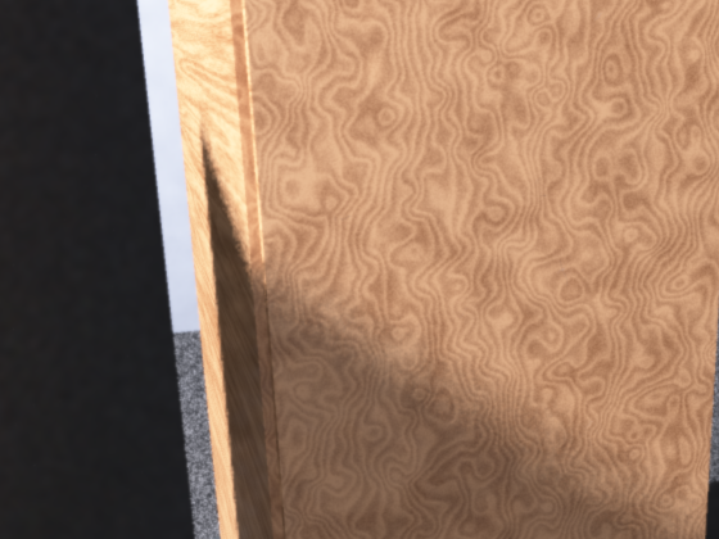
* **measured depth of point (x=538, y=248):** 30 centimeters
* **camera-to-point (x=134, y=435) distance:** 84 centimeters
* **point (x=718, y=485) camera depth:** 58 centimeters
* **direct distance point (x=351, y=411)–point (x=487, y=463):** 5 centimeters
* **depth to point (x=342, y=339):** 29 centimeters
* **point (x=134, y=435) distance from point (x=699, y=528):** 59 centimeters
* **point (x=699, y=528) depth from viewpoint:** 35 centimeters
* **point (x=487, y=463) depth:** 32 centimeters
